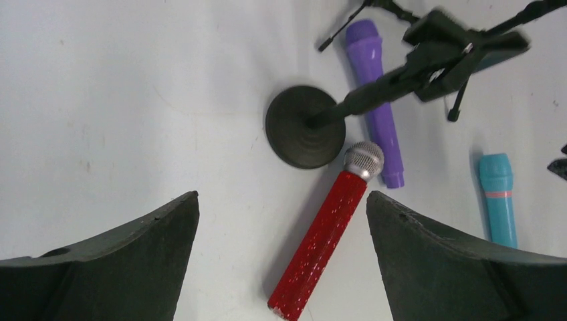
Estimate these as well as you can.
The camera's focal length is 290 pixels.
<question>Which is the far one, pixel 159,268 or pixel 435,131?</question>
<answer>pixel 435,131</answer>
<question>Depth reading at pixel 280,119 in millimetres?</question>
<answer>350</answer>
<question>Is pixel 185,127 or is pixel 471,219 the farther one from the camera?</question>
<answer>pixel 471,219</answer>
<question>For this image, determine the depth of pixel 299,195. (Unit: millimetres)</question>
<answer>365</answer>
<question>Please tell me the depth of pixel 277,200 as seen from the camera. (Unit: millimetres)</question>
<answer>354</answer>
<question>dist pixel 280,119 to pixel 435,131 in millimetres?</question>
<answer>276</answer>
